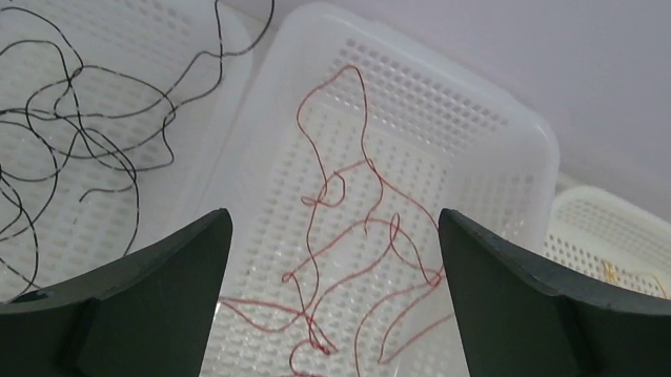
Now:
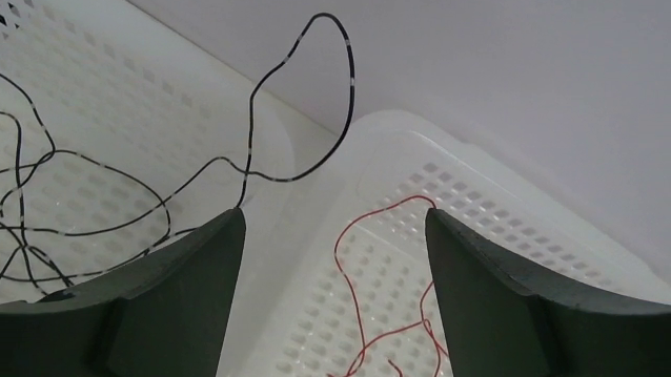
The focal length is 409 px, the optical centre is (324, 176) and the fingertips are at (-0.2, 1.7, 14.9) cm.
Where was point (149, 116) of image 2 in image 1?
[146, 29]
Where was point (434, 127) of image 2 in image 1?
[345, 11]
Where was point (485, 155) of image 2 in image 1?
[385, 27]
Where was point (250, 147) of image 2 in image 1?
[220, 38]
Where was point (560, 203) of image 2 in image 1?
[449, 59]
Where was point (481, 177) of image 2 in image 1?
[385, 44]
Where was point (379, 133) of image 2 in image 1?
[305, 20]
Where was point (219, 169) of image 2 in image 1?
[202, 62]
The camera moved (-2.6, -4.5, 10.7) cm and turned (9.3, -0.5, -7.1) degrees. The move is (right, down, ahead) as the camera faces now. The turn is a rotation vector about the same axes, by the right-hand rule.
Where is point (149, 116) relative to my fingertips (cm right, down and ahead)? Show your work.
Match in image 1: (146, 29)
Lens distortion: small
Corrected for the turn = (146, 29) rotated by (-9.3, 0.5, 7.1) degrees = (173, 81)
Disparity in y = 81 - 116 = -35 px
Pixels from centre = 81 - 176 = -95 px
Depth = (focal length * move down - pixels from centre * move ahead) / disparity = (409 * (-4.5) - (-95) * 10.7) / (-35) = (-1840.5 - (-1016.5)) / (-35) = -824 / (-35) = 23.5 cm
Right of the camera = (x - centre x) * depth / focal length = (149 - 324) * 23.5 / 409 = -10.1 cm
Down from the camera = (y - centre y) * depth / focal length = (116 - 176) * 23.5 / 409 = -3.4 cm
Offset = (right, down, depth) - fingertips = (-10.1, -3.4, 23.5) - (-0.2, 1.7, 14.9) = (-9.9, -5.1, 8.6) cm
Is that point where the fingertips would close? no
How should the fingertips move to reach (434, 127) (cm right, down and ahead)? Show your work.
Match in image 1: (345, 11)
Lens distortion: small
Corrected for the turn = (345, 11) rotated by (-9.3, 0.5, 7.1) degrees = (363, 88)
Disparity in x = 363 - 434 = -71 px
Pixels from centre = 363 - 324 = 39 px
Depth = (focal length * move right - pixels from centre * move ahead) / disparity = (409 * (-2.6) - 39 * 10.7) / (-71) = (-1063.4 - 417.3) / (-71) = -1480.7 / (-71) = 20.9 cm
Right of the camera = (x - centre x) * depth / focal length = (434 - 324) * 20.9 / 409 = 5.6 cm
Down from the camera = (y - centre y) * depth / focal length = (127 - 176) * 20.9 / 409 = -2.5 cm
Offset = (right, down, depth) - fingertips = (5.6, -2.5, 20.9) - (-0.2, 1.7, 14.9) = (5.8, -4.2, 6.0) cm
Is that point where the fingertips would close? no
